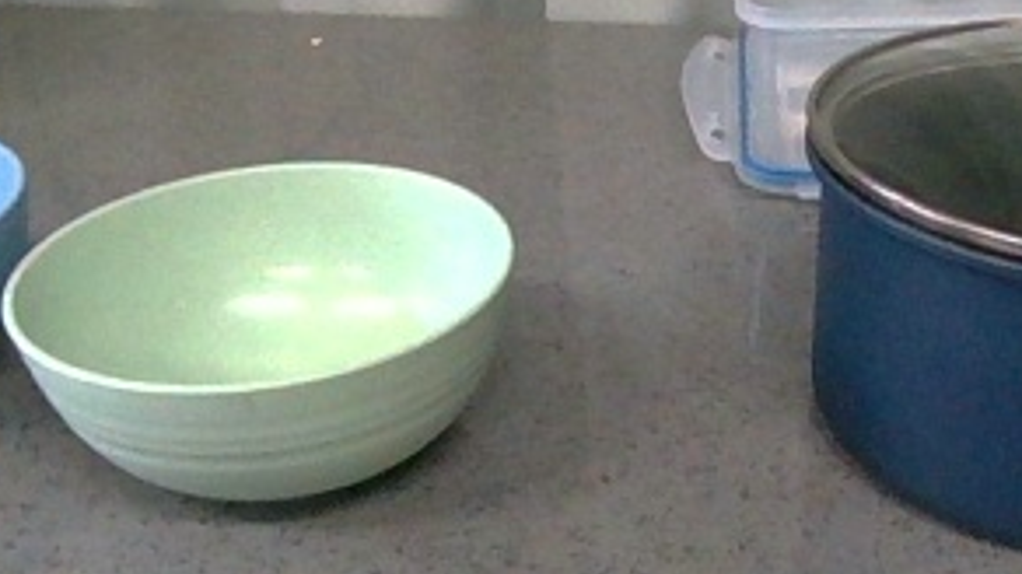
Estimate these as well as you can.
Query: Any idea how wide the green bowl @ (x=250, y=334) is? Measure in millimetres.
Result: 124 millimetres.
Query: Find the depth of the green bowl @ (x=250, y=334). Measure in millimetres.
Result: 430 millimetres.
